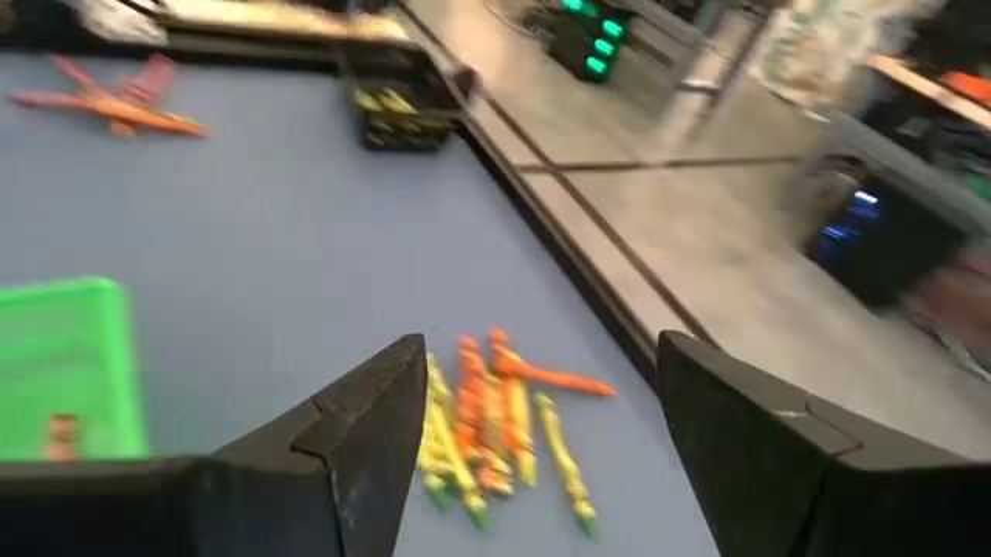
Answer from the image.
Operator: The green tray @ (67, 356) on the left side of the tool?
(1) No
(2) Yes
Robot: 2
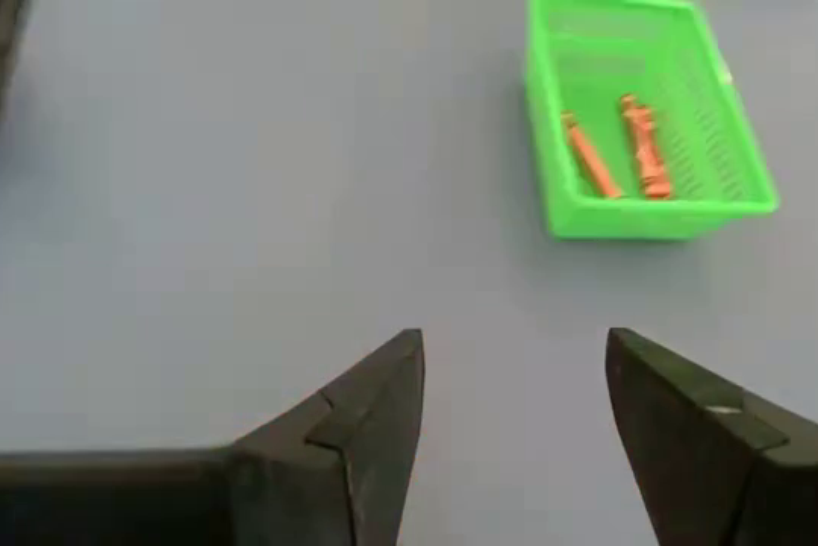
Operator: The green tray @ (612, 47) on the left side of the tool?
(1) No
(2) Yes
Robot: 1
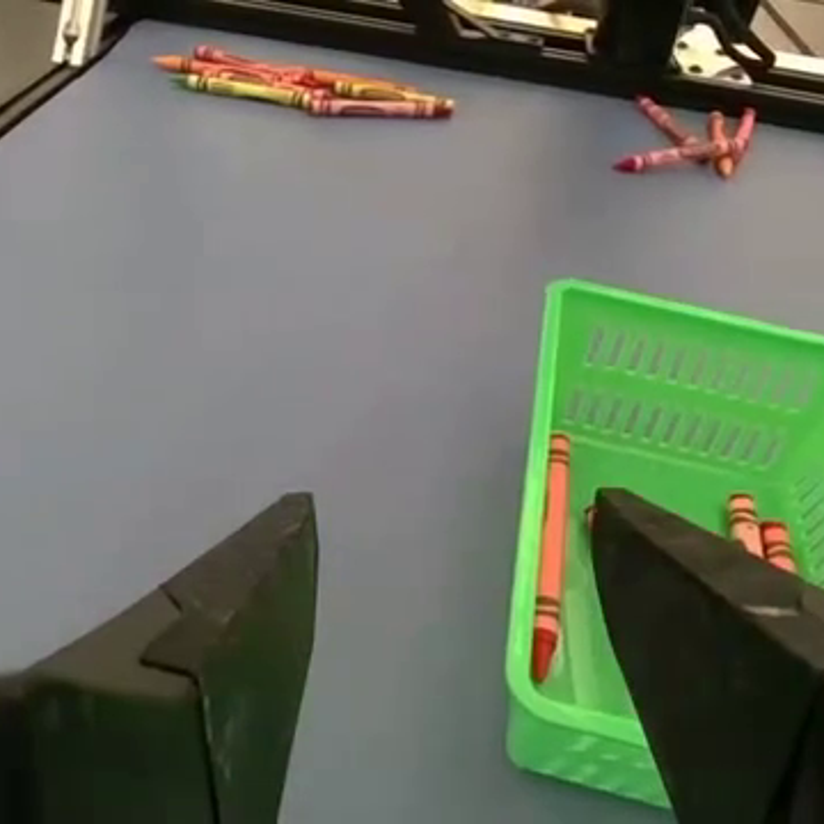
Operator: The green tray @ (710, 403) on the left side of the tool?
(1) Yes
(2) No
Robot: 2
